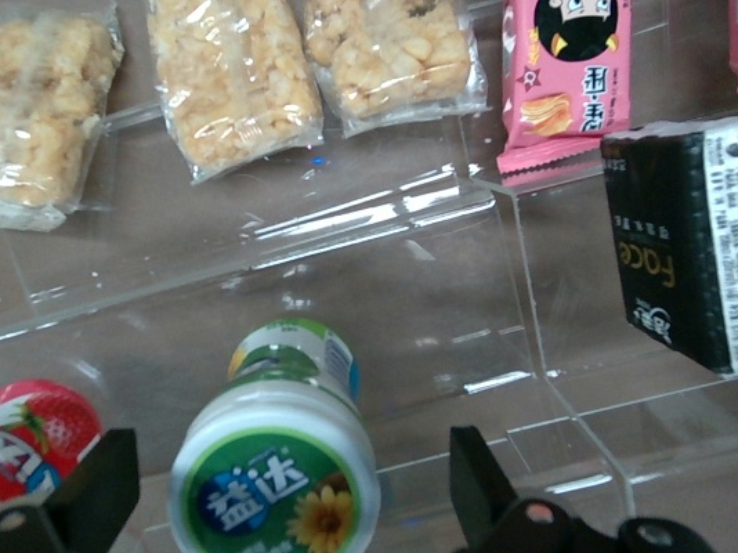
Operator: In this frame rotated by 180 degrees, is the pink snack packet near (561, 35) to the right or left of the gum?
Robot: Left
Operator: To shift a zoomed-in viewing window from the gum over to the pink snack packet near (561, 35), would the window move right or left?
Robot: Right
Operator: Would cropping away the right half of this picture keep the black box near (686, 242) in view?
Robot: No
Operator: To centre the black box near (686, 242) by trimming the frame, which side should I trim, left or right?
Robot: Left
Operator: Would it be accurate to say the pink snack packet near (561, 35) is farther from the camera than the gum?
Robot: Yes
